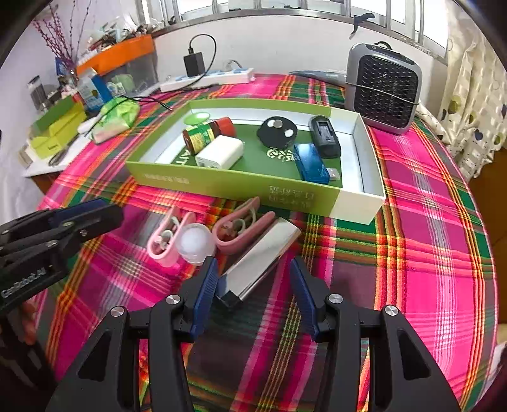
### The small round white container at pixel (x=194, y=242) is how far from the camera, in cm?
roughly 12.8 centimeters

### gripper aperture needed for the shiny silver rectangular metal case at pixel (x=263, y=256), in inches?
roughly 0.8 inches

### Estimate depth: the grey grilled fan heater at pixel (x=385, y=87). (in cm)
roughly 17.9 centimeters

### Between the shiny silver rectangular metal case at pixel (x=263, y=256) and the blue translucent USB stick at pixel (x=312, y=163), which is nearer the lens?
the shiny silver rectangular metal case

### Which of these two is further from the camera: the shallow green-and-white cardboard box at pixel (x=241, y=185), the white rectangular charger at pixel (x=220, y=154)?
the white rectangular charger

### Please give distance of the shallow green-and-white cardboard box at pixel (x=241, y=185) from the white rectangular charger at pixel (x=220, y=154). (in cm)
roughly 4.9 centimeters

